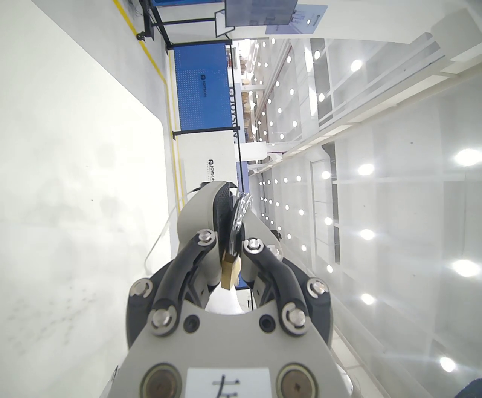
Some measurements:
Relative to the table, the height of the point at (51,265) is 0.0 centimeters.
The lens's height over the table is 23.5 centimeters.
